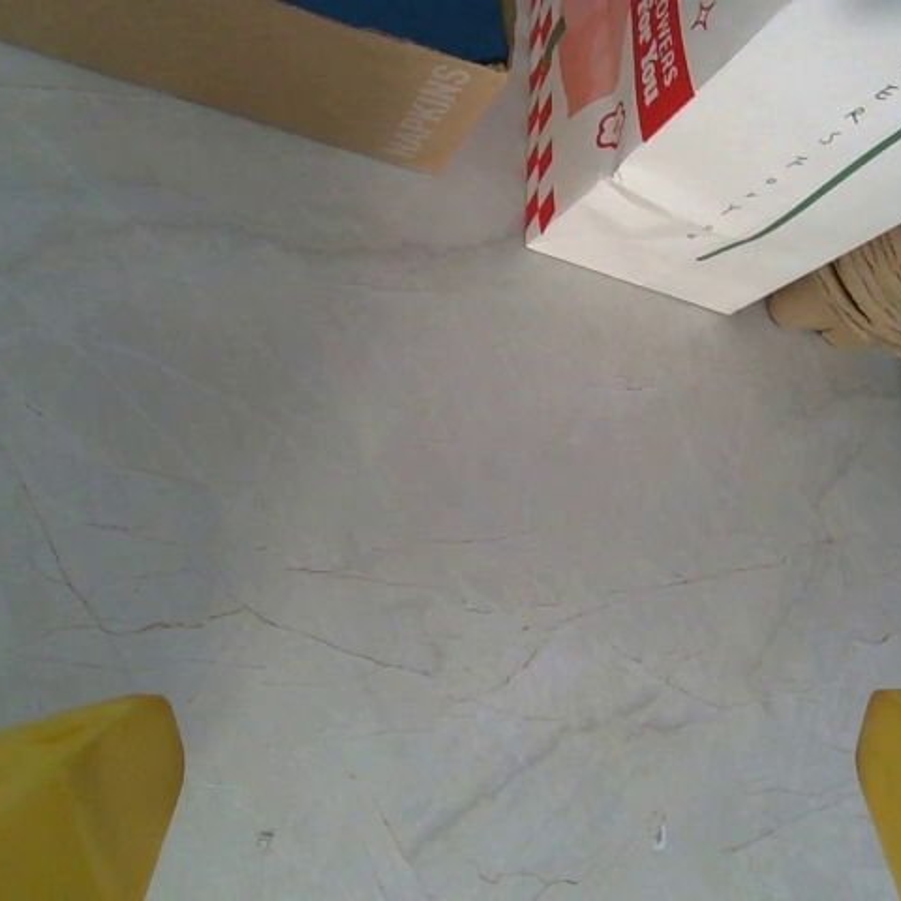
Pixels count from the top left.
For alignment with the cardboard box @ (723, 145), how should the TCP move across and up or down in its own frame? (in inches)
Right by 3in, then up by 2in.

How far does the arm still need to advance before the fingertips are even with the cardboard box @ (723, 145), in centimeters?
18cm.

